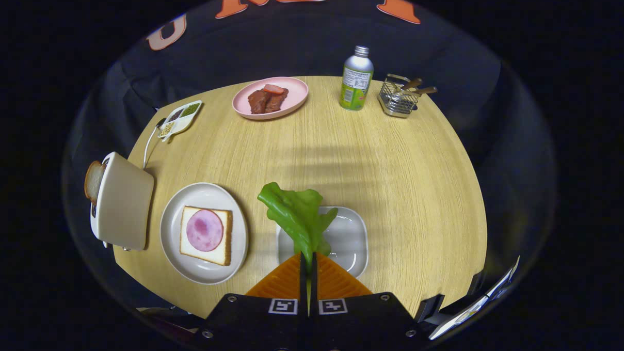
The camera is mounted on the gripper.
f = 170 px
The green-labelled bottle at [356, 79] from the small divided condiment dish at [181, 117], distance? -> 53.4 cm or so.
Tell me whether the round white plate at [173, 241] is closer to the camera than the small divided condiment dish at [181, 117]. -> Yes.
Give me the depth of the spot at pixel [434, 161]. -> Its depth is about 30.5 cm.
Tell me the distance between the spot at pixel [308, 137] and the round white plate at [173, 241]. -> I get 38.0 cm.
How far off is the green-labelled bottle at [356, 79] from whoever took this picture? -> 29.4 cm or so.
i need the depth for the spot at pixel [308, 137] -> About 34.9 cm from the camera.
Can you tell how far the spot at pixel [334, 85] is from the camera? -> Depth: 47.1 cm.
